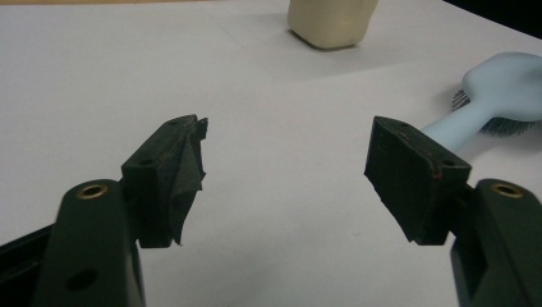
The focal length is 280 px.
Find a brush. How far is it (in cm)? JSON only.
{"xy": [492, 105], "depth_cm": 21.5}
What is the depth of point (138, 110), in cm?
20.2
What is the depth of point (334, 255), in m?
0.14
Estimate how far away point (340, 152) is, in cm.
19.9
